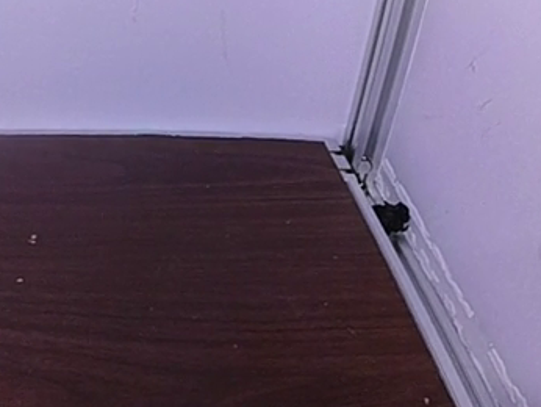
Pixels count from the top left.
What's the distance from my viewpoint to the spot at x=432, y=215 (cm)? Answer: 39.8 centimetres
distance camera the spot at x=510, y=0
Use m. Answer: 0.297 metres
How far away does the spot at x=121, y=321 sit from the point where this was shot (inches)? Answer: 10.2 inches
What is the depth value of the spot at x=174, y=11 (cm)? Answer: 39.4 centimetres
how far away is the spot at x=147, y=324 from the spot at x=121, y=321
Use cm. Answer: 1.4 centimetres
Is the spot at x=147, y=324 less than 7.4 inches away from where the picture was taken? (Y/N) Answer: N
